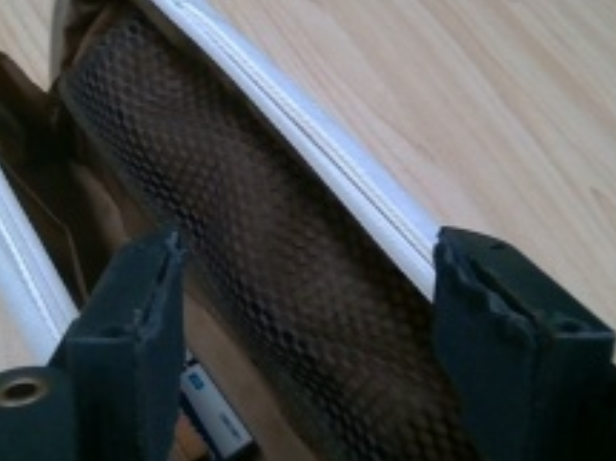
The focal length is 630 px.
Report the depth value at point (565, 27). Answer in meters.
0.353 meters

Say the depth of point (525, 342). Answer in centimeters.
7.5 centimeters

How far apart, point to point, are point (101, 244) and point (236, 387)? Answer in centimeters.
7.2 centimeters

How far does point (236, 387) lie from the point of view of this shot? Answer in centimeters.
20.6 centimeters

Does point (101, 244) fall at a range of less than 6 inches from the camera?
no

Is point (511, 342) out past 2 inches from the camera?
yes

